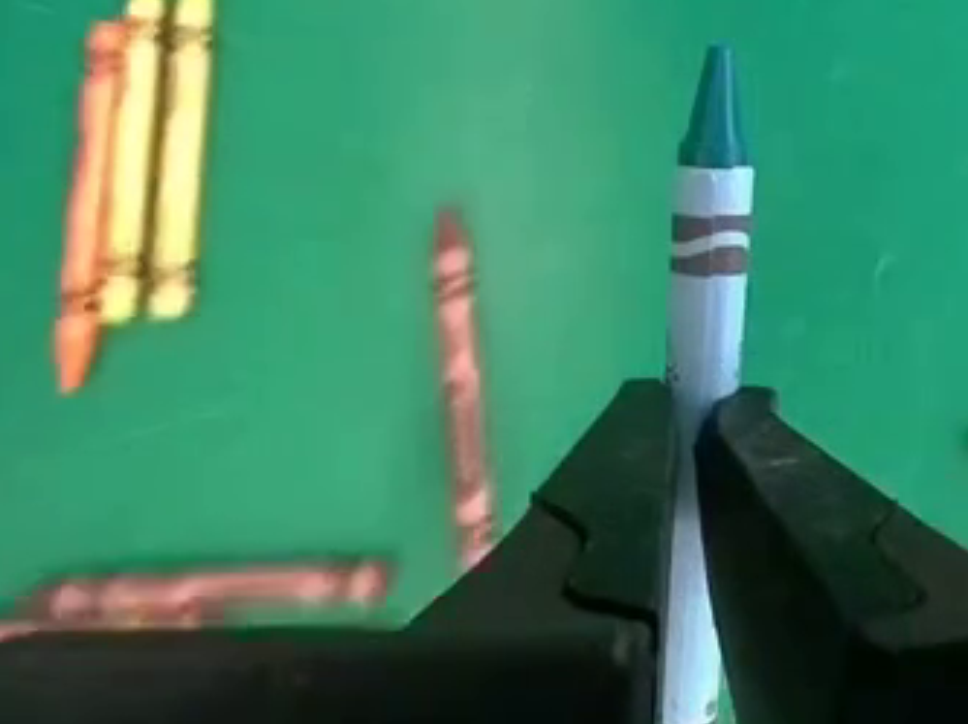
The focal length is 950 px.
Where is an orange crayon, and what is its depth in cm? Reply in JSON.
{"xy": [79, 283], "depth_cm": 23.4}
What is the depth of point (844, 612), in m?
0.063
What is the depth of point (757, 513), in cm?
8.0
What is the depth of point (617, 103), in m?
0.243
